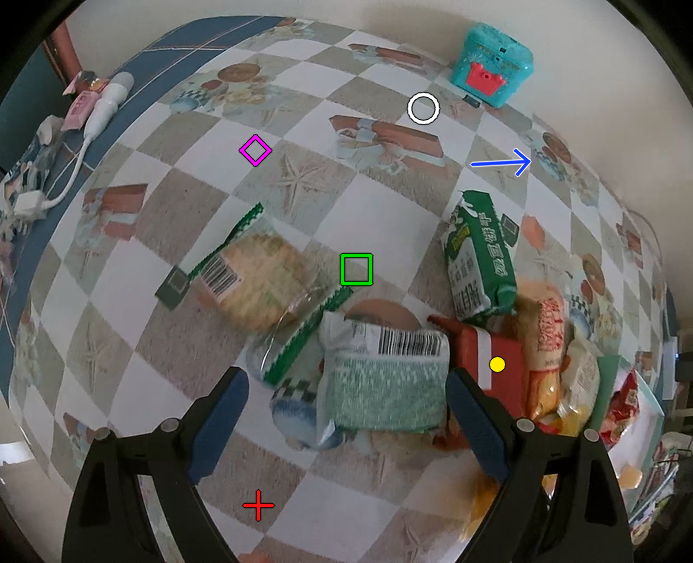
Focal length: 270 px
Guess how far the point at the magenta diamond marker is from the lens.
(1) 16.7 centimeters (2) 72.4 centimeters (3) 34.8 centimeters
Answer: (1)
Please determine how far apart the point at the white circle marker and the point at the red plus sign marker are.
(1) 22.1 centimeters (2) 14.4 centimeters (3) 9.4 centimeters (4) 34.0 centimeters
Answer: (4)
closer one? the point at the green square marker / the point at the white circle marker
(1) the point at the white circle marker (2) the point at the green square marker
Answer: (2)
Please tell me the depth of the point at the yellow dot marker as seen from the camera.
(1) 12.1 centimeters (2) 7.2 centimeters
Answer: (1)
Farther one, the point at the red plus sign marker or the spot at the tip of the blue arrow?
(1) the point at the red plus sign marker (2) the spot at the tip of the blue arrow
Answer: (2)
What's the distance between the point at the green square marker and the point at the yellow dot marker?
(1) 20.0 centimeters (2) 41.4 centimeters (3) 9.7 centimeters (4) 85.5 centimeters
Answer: (3)
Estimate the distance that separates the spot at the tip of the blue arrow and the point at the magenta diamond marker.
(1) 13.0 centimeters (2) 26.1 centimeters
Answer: (2)
